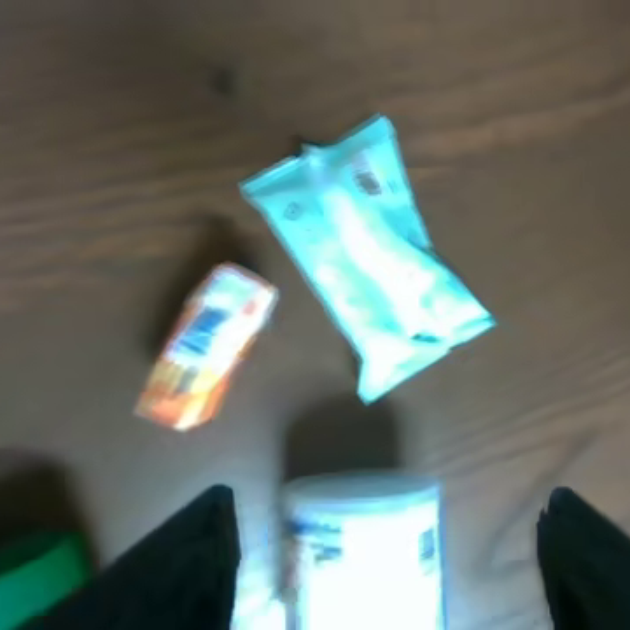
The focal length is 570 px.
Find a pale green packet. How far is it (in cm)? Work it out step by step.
Pixel: (331, 195)
Endpoints: (310, 145), (433, 360)
Span in the image = √((433 − 310)² + (360 − 145)²) = 248 px
Real span ≈ 13.4 cm
Distance from the camera = focal length × real span ÷ span in the image = 570 × 13.4 ÷ 248 = 30.8 cm
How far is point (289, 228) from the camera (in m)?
0.296
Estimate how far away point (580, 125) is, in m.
0.358
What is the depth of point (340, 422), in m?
0.312
